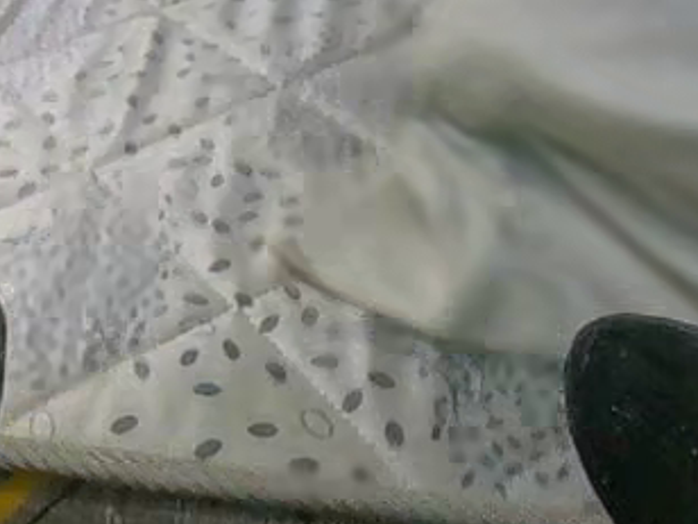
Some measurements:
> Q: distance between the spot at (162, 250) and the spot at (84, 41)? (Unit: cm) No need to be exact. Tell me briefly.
Taking depth into account, the spot at (162, 250) and the spot at (84, 41) are 16 cm apart.
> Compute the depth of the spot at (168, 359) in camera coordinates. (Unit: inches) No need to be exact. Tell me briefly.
Looking through the camera, the spot at (168, 359) is about 11 in away.
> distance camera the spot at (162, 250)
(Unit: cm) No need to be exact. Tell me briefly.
The z-distance from the camera to the spot at (162, 250) is 33 cm.
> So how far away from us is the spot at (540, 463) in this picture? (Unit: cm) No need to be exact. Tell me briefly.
The spot at (540, 463) is at a depth of 27 cm.
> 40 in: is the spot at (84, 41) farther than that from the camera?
No.
